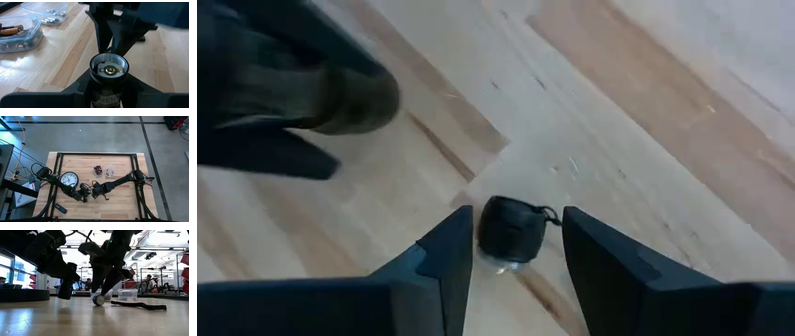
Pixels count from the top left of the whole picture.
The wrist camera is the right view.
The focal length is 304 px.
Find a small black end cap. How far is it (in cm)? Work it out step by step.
Location: (511, 228)
Endpoints: (483, 208), (539, 251)
Apparent size = sqrt((539 - 483)^2 + (251 - 208)^2) = 71 px
Physical size ≈ 3.0 cm
Distance from the camera = focal length * physical size / apparent size = 304 * 3.0 / 71 = 12.8 cm
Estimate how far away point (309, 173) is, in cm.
8.5
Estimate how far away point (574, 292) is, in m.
0.135
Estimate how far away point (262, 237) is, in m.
0.172
